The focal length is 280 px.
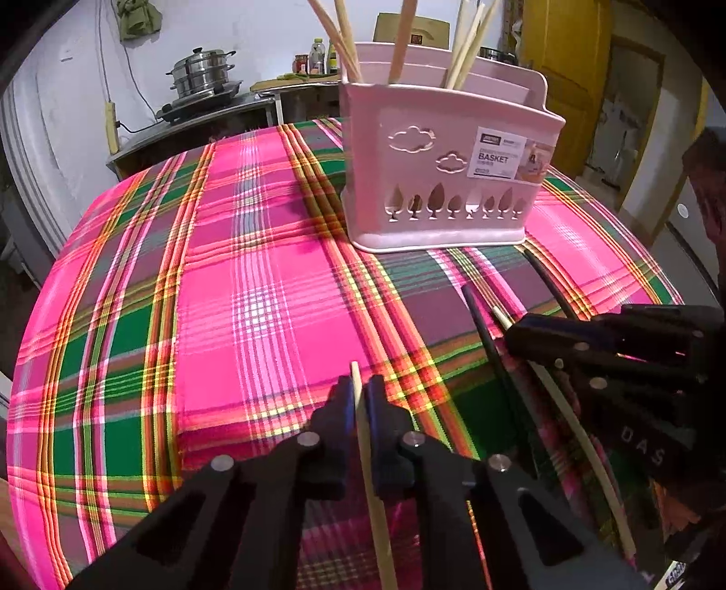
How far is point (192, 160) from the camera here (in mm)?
329

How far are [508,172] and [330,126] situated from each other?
1.160 feet

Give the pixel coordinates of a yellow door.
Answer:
(558, 68)

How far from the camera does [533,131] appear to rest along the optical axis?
121 millimetres

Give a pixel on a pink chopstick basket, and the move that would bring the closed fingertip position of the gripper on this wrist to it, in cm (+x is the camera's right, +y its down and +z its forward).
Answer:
(445,182), offset (5.3, -11.4, 2.2)

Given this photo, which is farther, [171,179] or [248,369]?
[171,179]

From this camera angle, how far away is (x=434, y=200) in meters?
0.164

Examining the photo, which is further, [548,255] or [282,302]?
[548,255]

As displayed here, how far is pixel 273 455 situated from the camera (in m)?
0.072

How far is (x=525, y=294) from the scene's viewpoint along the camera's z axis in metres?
0.163

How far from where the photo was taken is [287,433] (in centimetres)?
11.5

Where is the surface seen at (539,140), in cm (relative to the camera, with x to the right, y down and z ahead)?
(11.6, -11.0, 12.6)

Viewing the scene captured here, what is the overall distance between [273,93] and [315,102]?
38.6 cm

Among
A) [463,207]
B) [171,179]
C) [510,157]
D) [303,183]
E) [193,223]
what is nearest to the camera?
[510,157]

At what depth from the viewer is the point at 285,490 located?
0.195 ft

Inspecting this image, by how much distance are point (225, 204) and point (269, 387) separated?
0.638 feet

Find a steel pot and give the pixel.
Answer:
(200, 77)

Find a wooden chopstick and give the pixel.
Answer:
(370,477)

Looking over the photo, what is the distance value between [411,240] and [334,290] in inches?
2.55

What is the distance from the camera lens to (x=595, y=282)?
0.172m

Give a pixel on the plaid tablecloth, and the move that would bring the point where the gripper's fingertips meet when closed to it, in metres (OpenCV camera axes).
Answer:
(254, 318), offset (-0.059, -0.031, 0.022)

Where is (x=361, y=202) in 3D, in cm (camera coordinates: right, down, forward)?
(0.2, -6.8, 16.5)
